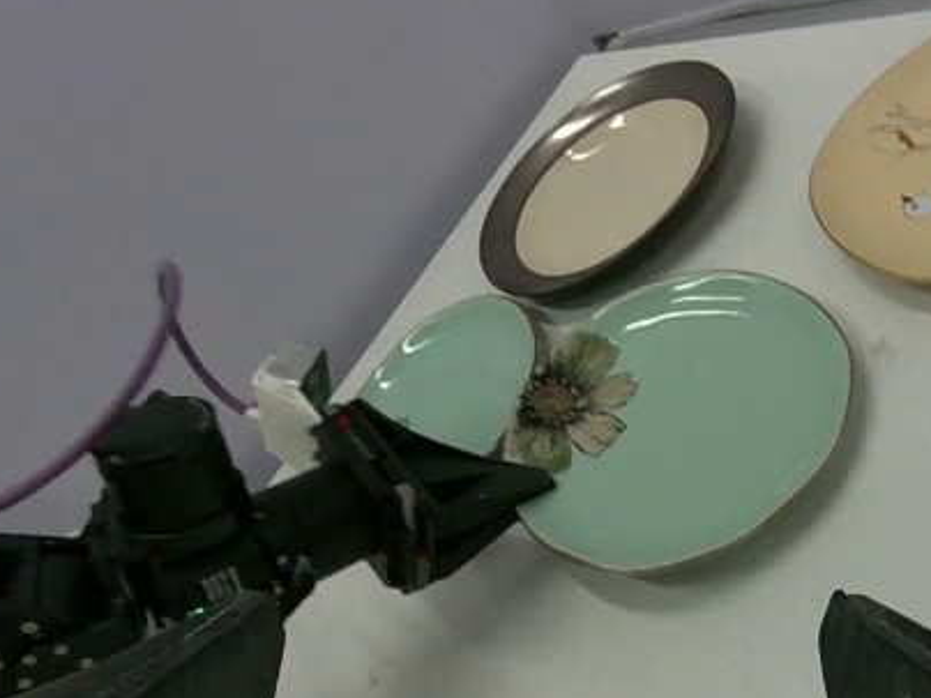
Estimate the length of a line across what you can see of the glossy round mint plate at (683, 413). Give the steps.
Actual span ≈ 19.5 cm
Opposite edges: (551, 545), (802, 294)
Span in pixels = sqrt((802 - 551)^2 + (545 - 294)^2) = 355 px
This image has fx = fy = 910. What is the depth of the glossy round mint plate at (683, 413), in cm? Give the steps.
Distance = focal length * actual span / span in pixels = 910 * 19.5 / 355 = 50.0 cm
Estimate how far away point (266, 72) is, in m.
0.73
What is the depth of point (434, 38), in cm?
80.3
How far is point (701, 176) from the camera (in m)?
0.59
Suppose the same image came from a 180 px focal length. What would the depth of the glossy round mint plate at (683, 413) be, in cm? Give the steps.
Distance = focal length * actual span / span in pixels = 180 * 19.5 / 355 = 9.9 cm
